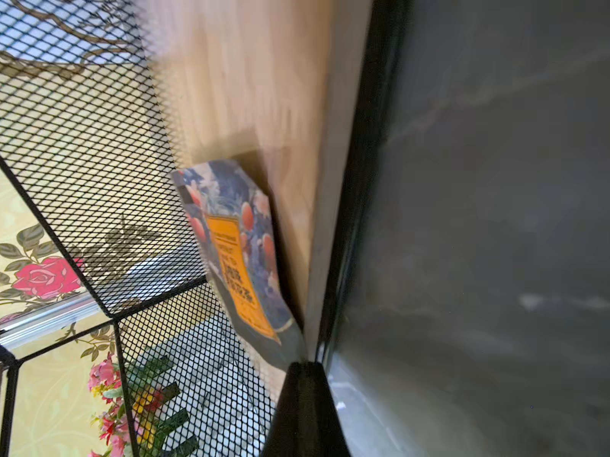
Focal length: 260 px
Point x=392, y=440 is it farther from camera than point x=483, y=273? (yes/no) Yes
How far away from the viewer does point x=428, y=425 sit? 0.072m from the camera.
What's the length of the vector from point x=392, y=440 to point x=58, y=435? Best guess: 0.694m.
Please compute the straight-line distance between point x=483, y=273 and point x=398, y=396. approx 0.052m
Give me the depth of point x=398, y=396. Close to 0.079m.
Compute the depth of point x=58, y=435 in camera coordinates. Estimated at 0.473m.
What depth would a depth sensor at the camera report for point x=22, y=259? 0.441m, roughly.
